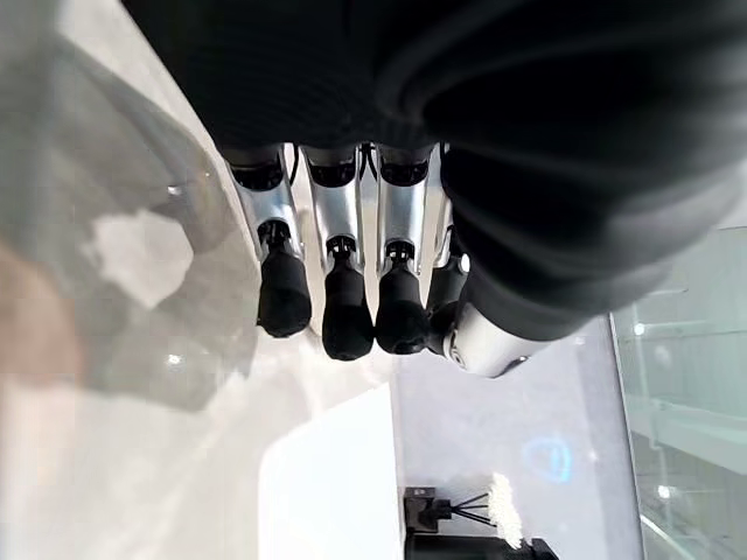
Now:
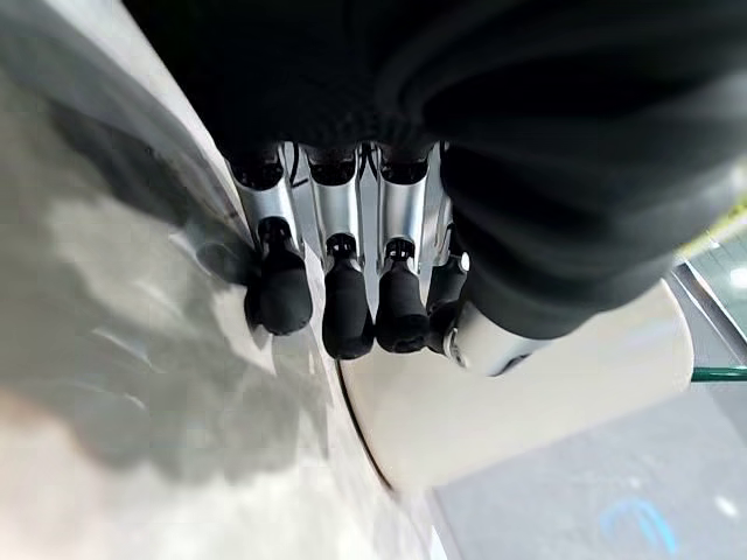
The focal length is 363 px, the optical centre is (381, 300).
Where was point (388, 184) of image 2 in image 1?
on the gripper
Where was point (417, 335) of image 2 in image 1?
on the gripper
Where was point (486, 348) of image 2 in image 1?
on the gripper
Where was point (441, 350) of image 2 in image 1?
on the gripper
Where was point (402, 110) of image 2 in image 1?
on the gripper
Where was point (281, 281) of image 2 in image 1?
on the gripper
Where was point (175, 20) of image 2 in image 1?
on the gripper
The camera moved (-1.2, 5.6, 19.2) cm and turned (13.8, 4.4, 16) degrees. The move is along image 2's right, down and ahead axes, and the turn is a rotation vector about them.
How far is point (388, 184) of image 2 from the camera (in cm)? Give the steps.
Same point in image 1: it moves with the camera, so can't triangulate
Estimated depth ≈ 12.6 cm
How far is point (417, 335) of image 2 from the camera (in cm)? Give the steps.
Same point in image 1: it moves with the camera, so can't triangulate
Estimated depth ≈ 12.6 cm
